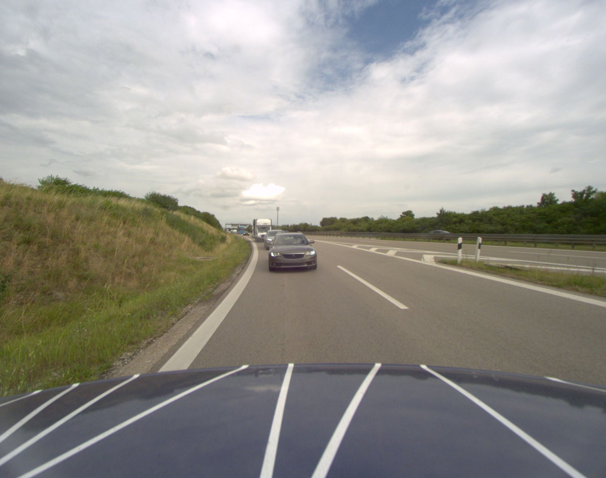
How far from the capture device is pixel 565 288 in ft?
21.2

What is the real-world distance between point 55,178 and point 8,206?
3215cm

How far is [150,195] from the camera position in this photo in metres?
58.0

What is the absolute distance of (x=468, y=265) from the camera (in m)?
9.94

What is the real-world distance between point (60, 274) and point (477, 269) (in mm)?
12964

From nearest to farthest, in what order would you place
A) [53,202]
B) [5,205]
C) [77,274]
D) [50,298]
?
[50,298], [77,274], [5,205], [53,202]

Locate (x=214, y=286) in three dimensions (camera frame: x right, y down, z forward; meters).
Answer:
(-2.84, 1.53, 8.11)

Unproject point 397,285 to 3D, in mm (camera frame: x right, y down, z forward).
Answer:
(2730, 1342, 7686)

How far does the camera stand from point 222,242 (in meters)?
33.2

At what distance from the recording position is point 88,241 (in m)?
9.80

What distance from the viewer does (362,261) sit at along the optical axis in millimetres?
13037

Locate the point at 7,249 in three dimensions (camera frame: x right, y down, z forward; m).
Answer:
(-8.17, 0.28, 6.73)

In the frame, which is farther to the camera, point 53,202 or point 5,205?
point 53,202

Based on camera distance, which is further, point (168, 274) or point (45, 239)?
point (168, 274)

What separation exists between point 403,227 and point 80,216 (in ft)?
193

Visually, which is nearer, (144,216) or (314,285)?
(314,285)

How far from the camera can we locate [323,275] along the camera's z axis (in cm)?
954

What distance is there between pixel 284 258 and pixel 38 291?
6.75 m

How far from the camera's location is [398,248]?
783 inches

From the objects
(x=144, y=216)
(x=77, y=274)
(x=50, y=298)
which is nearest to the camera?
(x=50, y=298)

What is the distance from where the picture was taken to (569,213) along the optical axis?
33.8 meters

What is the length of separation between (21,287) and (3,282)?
4.79 ft

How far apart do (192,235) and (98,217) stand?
33.4 feet
